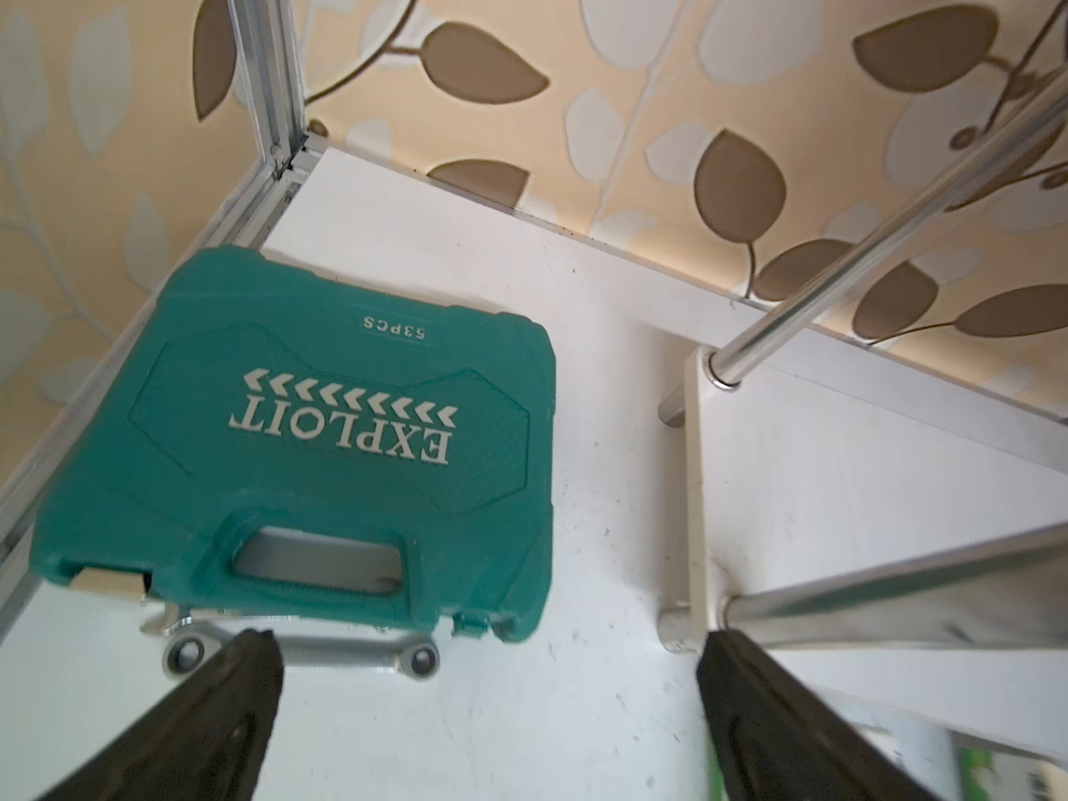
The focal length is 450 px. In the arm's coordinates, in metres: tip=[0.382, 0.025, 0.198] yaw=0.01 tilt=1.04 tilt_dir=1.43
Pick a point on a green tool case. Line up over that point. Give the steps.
Green tool case: pixel (309, 404)
Going straight down, the gripper lands at: (408, 678)
Error right in the picture ≈ -0.072 m
Error up in the picture ≈ 0.121 m
Picture right, in the arm's axes = (cos(yaw), sin(yaw)) = (cos(0.01), sin(0.01)) = (1.000, 0.010)
Picture up, in the arm's axes = (-sin(yaw), cos(yaw)) = (-0.010, 1.000)
Move = error right × picture right + error up × picture up = -0.072 × (1.000, 0.010) + 0.121 × (-0.010, 1.000) = (-0.073, 0.120) m
Target = tip + move = (0.382, 0.025) + (-0.073, 0.120) = (0.309, 0.145) m
Length of the move = √((-0.073)² + 0.120²) = 0.140 m
Lined up before the move (within 0.02 m)? 0.140 ≥ 0.02, so no
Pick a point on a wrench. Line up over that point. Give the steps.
Wrench: pixel (407, 655)
Going straight down, the gripper lands at: (408, 678)
Error right in the picture ≈ -0.002 m
Error up in the picture ≈ 0.011 m
Picture right, in the arm's axes = (cos(yaw), sin(yaw)) = (cos(0.01), sin(0.01)) = (1.000, 0.010)
Picture up, in the arm's axes = (-sin(yaw), cos(yaw)) = (-0.010, 1.000)
Move = error right × picture right + error up × picture up = -0.002 × (1.000, 0.010) + 0.011 × (-0.010, 1.000) = (-0.002, 0.011) m
Target = tip + move = (0.382, 0.025) + (-0.002, 0.011) = (0.380, 0.036) m
Length of the move = √((-0.002)² + 0.011²) = 0.011 m
Lined up before the move (within 0.02 m)? 0.011 < 0.02, so yes
